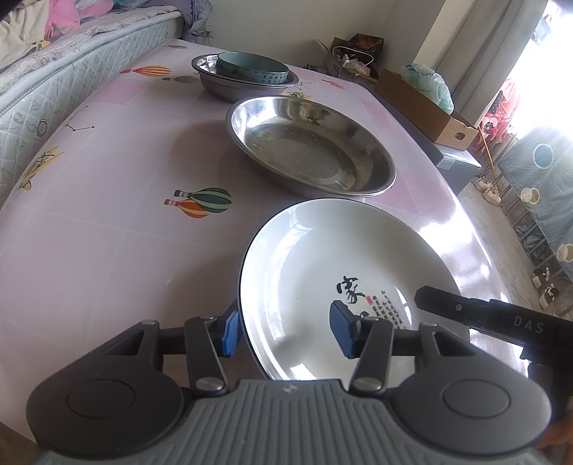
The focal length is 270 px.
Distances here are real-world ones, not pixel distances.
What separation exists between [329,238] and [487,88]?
149.2cm

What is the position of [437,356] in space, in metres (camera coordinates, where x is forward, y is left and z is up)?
(0.067, -0.045, -0.034)

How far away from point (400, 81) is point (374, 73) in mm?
778

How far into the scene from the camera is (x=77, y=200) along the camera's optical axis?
0.176 metres

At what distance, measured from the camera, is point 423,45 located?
3.417 feet

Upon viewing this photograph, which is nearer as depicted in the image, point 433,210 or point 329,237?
point 329,237

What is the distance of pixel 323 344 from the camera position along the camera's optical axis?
0.535 feet

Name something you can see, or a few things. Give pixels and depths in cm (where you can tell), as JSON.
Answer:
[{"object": "pink balloon-print bench", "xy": [107, 222], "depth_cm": 17.6}, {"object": "cardboard box", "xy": [426, 114], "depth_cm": 78.4}, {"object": "quilted mattress", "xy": [54, 89]}, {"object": "shiny steel pan", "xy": [312, 147], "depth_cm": 32.1}, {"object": "glossy round white plate", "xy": [344, 286], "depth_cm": 20.0}]

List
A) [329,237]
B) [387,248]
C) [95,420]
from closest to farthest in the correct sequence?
1. [95,420]
2. [329,237]
3. [387,248]

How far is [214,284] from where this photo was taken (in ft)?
0.583

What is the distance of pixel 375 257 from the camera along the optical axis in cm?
22.3

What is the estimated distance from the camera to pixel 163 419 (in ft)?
0.148

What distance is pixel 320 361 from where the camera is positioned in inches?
6.10

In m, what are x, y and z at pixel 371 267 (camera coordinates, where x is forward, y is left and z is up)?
(0.219, -0.071, -0.020)

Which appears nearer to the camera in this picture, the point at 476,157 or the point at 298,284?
the point at 298,284

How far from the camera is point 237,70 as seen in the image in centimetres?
30.8

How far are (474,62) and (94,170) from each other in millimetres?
1704

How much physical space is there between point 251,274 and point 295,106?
0.268 meters
